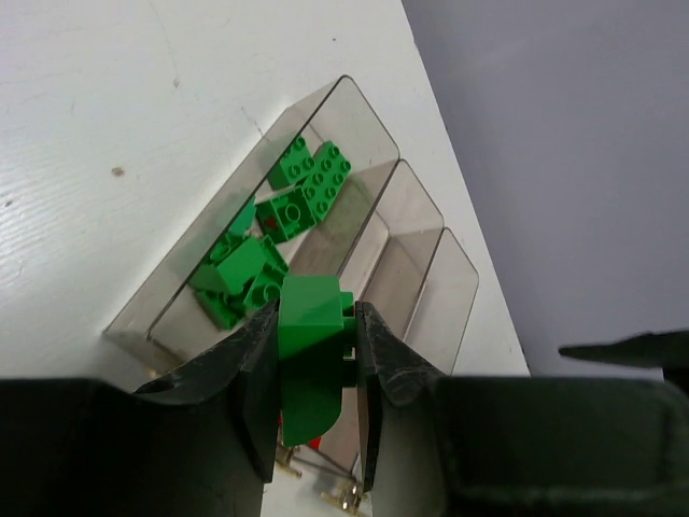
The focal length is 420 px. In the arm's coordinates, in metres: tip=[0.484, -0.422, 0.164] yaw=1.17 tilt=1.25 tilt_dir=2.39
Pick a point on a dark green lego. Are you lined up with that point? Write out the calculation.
Dark green lego: pixel (295, 166)
Where the gripper would land, going straight down: (321, 310)
Error right in the image ≈ 0.080 m, after correcting for the viewing angle (in raw pixels, the point is left of the landing spot)
Error up in the image ≈ 0.117 m
Image right, in the arm's axes = (cos(yaw), sin(yaw)) = (cos(1.17), sin(1.17)) = (0.390, 0.921)
Image up, in the arm's axes = (-sin(yaw), cos(yaw)) = (-0.921, 0.390)
Move = error right × image right + error up × image up = 0.080 × (0.390, 0.921) + 0.117 × (-0.921, 0.390) = (-0.077, 0.119) m
Goal = tip + move = (0.484, -0.422) + (-0.077, 0.119) = (0.407, -0.303) m
Distance to move = √((-0.077)² + 0.119²) = 0.142 m
Lined up (within 0.02 m)? 0.142 ≥ 0.02, so no
